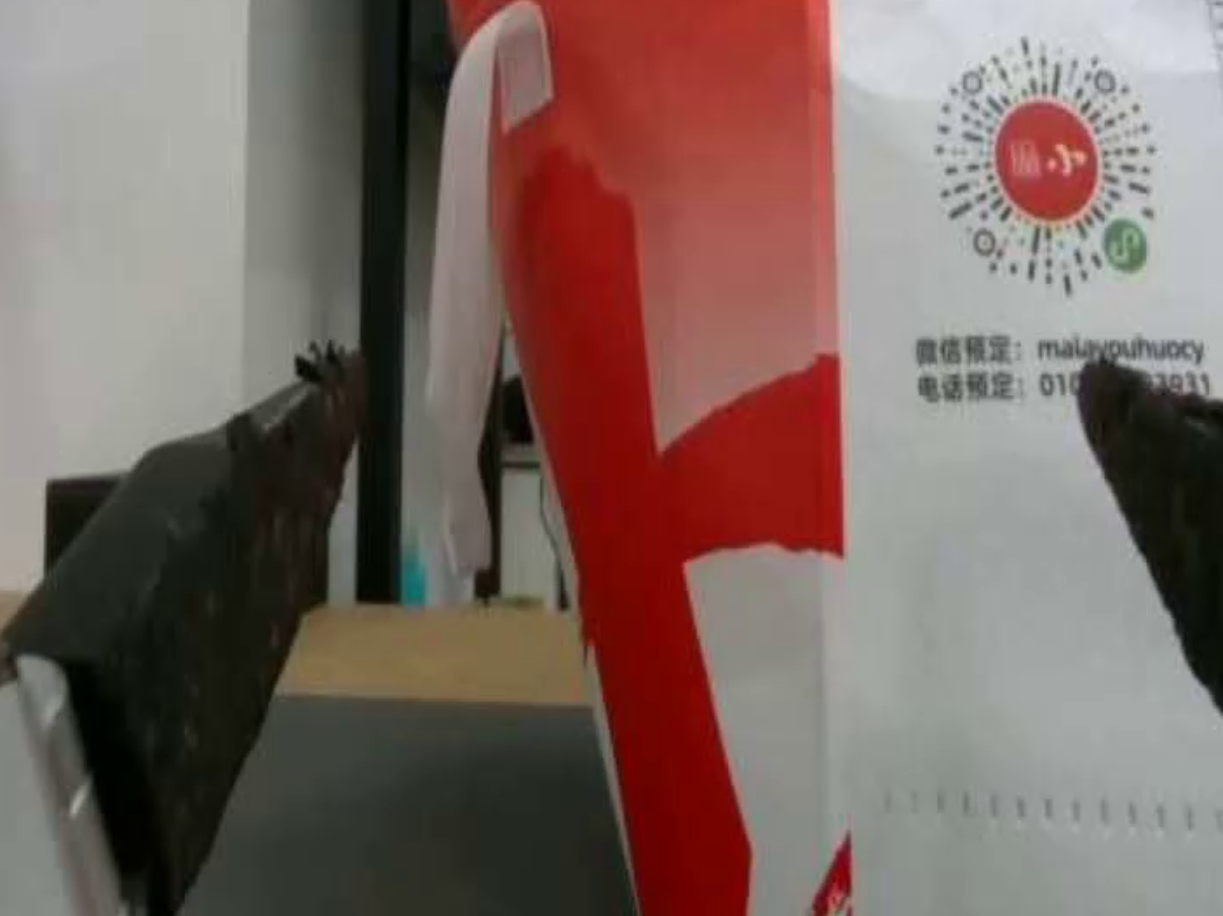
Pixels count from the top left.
- the round red logo at (x=1042, y=148) span across: 23 mm
